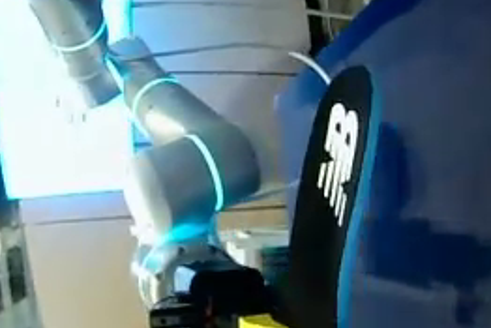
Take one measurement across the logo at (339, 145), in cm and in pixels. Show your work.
Physical span ≈ 4.7 cm
Endpoints: (330, 205), (346, 109)
Span in the image = √((346 − 330)² + (205 − 109)²) = 97 px
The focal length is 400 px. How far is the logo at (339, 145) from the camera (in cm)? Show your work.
Distance from the camera = focal length × physical span ÷ span in the image = 400 × 4.7 ÷ 97 = 19.4 cm
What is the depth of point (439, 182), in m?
0.49
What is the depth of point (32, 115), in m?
1.50
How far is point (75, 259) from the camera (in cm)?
215.7
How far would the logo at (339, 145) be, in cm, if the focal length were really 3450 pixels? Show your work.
Distance from the camera = focal length × physical span ÷ span in the image = 3450 × 4.7 ÷ 97 = 167.2 cm
